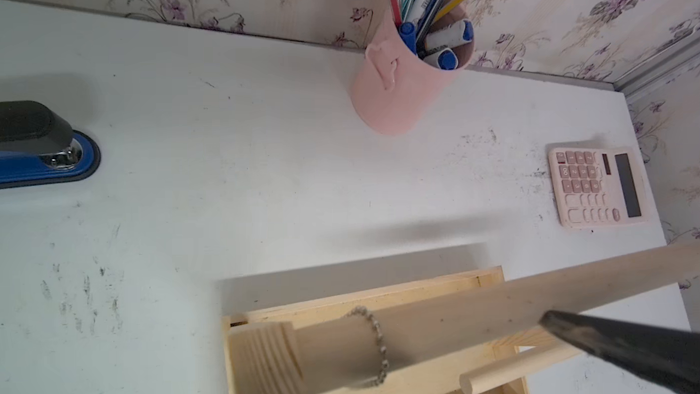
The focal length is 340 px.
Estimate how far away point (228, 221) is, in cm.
32.2
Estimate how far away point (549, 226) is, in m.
0.49
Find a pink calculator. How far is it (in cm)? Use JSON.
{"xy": [597, 177], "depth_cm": 51.8}
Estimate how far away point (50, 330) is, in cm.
25.7
